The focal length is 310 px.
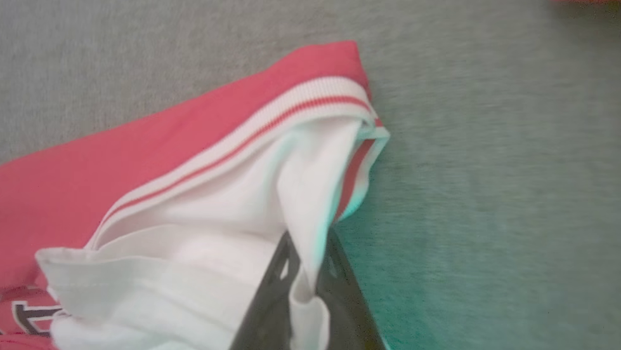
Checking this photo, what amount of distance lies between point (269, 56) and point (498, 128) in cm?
10.2

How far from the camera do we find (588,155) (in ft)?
0.390

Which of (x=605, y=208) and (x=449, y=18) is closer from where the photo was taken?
(x=605, y=208)

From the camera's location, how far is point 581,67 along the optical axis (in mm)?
124

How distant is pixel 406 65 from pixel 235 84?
0.241 feet

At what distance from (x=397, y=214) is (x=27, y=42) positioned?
234 millimetres

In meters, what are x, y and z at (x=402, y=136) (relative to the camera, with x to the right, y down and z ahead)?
(0.038, -0.016, 0.133)

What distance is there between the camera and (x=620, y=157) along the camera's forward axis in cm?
11.7

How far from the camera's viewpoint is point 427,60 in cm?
13.5

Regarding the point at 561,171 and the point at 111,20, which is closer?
the point at 561,171

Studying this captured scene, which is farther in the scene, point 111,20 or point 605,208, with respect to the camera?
point 111,20

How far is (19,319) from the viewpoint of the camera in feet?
0.485

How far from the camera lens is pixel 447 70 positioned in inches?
5.24

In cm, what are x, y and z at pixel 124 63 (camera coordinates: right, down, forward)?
(-9.7, -5.8, 16.7)

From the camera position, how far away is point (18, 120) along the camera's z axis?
179 mm

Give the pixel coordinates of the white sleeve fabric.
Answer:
(253, 225)

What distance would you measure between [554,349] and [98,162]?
22.1 centimetres

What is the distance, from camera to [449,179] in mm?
127
